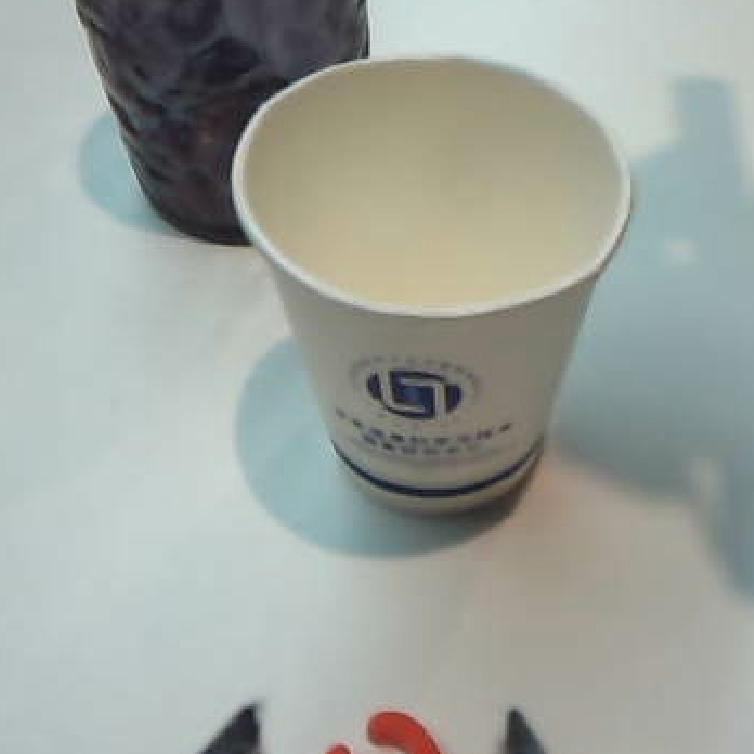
<question>A point further along the ray from the dark translucent cup near <204, 11> past the paper cup near <436, 206> lies on which side of the paper cup near <436, 206>, left or right?</question>
<answer>right</answer>
<question>Reading this photo left to right like a line of text, which comes first, the paper cup near <436, 206> or the dark translucent cup near <204, 11>?</question>
<answer>the dark translucent cup</answer>
